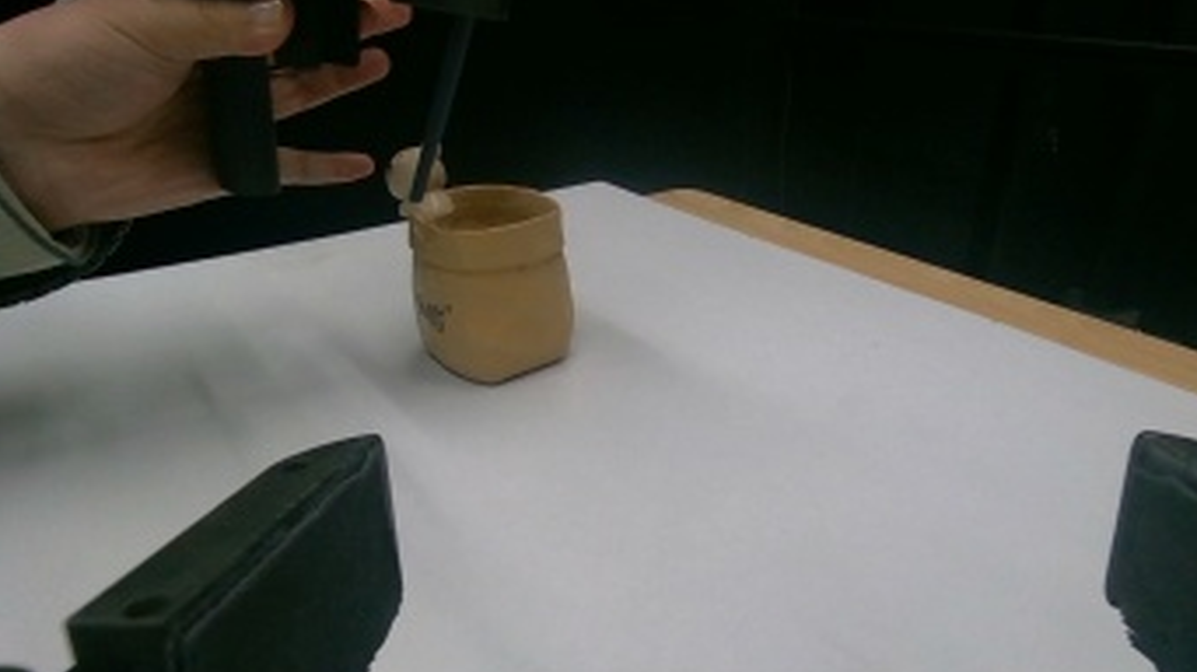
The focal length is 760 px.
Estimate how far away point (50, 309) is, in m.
0.44
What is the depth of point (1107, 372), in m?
0.38
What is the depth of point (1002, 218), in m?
1.45
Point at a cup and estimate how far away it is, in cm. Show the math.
Location: (495, 302)
Edges: (414, 294), (566, 274)
Size in pixels = √((566 - 414)² + (294 - 274)²) = 153 px
Physical size ≈ 7.4 cm
Depth = focal length × physical size / size in pixels = 760 × 7.4 / 153 = 36.8 cm
